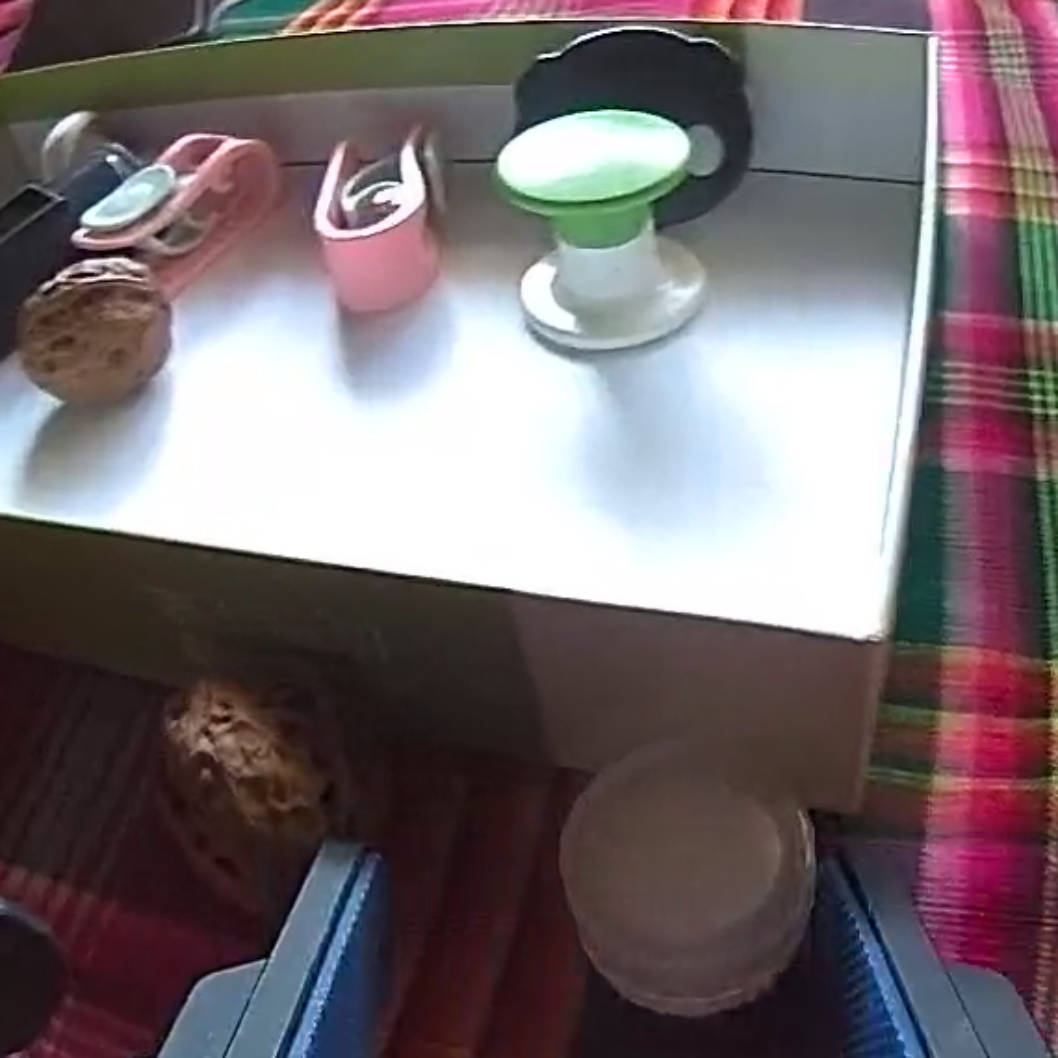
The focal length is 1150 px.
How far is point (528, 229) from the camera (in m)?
0.222
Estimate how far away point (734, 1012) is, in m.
0.122
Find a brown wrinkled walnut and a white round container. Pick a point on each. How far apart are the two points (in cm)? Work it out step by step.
Brown wrinkled walnut: pixel (99, 331), depth ~ 19.0 cm
White round container: pixel (687, 867), depth ~ 11.4 cm
Difference across the image ~ 12.4 cm
Depth difference = 19.0 - 11.4 = 7.6 cm
Straight-line distance = sqrt(difference across the image**2 + depth difference**2) = sqrt(12.4**2 + 7.6**2) = 14.5 cm
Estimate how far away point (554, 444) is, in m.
0.182
